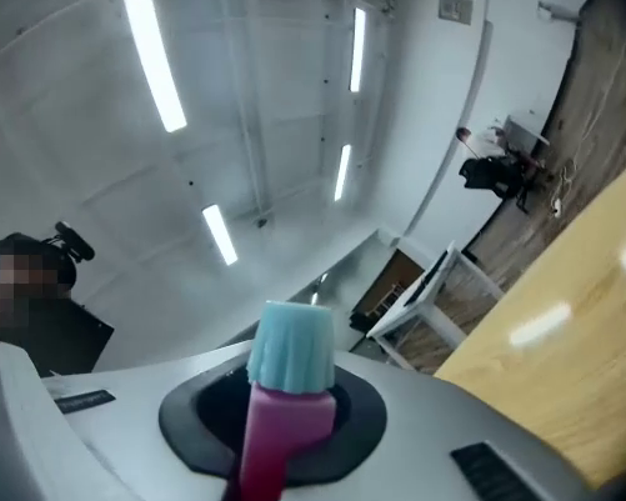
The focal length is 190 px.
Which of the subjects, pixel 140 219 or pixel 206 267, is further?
pixel 206 267

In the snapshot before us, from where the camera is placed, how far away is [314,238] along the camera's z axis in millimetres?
6041

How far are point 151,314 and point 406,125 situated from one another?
7785 mm

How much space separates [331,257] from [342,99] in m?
4.104

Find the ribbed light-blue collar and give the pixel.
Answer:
(291, 349)

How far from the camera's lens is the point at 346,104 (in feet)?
12.086

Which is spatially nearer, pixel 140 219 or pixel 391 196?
pixel 140 219

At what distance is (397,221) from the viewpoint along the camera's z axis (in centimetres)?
590.9

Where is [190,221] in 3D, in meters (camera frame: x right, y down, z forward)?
(-2.440, -0.568, 3.273)

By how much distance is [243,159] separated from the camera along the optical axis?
10.744ft

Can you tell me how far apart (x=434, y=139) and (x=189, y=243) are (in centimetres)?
607.0

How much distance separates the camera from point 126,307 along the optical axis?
10.204ft

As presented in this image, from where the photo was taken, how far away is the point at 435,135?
3700 millimetres

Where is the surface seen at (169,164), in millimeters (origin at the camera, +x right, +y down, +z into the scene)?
(-2272, -1396, 2329)

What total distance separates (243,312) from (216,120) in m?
4.149

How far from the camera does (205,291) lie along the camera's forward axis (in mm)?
4306

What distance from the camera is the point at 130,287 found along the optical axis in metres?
2.988

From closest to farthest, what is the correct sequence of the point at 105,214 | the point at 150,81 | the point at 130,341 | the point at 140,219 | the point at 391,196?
the point at 150,81, the point at 105,214, the point at 140,219, the point at 130,341, the point at 391,196
